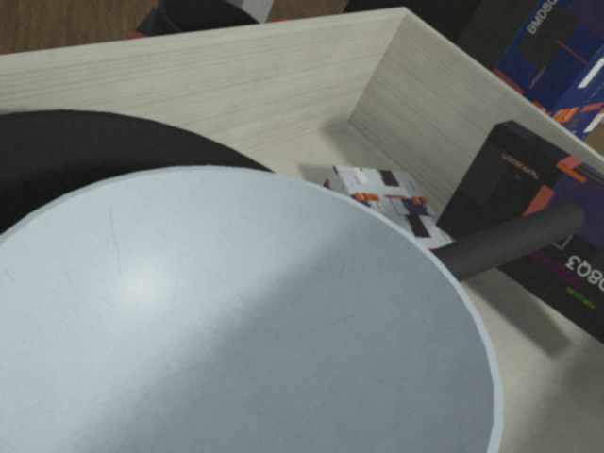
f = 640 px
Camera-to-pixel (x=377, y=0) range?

It's 231.7 cm away.

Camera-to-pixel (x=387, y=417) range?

It's 24.6 cm away.

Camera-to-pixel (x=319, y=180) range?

It's 52.3 cm away.

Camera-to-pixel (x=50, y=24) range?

It's 182.3 cm away.

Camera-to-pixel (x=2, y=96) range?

It's 28.9 cm away.

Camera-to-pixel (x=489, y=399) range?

It's 20.3 cm away.

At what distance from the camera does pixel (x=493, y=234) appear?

Around 36.3 cm.

